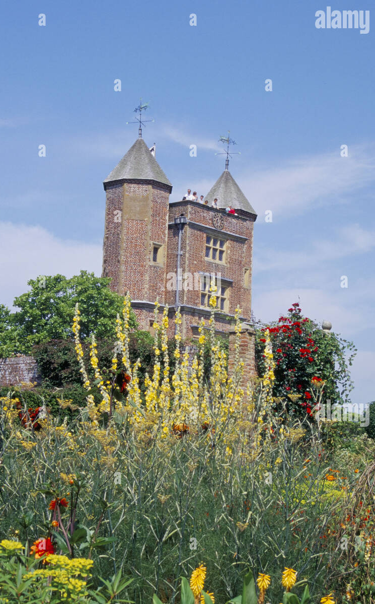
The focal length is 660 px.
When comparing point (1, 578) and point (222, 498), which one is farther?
point (222, 498)

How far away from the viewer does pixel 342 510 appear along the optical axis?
4.27m

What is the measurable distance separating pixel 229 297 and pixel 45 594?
35.6m

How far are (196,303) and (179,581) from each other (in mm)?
31330

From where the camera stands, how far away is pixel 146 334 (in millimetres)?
30105

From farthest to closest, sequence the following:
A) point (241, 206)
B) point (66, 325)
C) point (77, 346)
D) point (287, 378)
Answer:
point (241, 206) > point (66, 325) > point (287, 378) > point (77, 346)

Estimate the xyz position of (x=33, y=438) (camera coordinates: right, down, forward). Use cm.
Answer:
(-116, 103, 497)

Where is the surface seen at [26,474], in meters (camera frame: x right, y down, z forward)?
(-1.14, 1.22, 4.65)

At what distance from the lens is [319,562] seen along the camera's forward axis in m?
3.91

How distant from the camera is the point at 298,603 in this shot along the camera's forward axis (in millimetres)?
3059

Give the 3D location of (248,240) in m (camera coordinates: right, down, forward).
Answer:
(3.70, -3.76, 39.86)

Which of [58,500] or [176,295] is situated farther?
[176,295]

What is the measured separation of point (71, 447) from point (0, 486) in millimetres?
730

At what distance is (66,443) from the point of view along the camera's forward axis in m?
5.12

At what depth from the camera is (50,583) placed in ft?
9.52

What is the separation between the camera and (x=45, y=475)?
170 inches

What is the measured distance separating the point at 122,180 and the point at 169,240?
4129mm

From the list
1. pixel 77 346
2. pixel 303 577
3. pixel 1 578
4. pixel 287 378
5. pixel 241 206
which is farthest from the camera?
pixel 241 206

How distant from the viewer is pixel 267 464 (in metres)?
5.10

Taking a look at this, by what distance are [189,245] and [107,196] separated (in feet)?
16.6

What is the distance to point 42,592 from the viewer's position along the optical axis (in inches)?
107

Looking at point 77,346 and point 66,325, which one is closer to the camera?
point 77,346

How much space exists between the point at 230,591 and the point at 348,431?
1004 centimetres
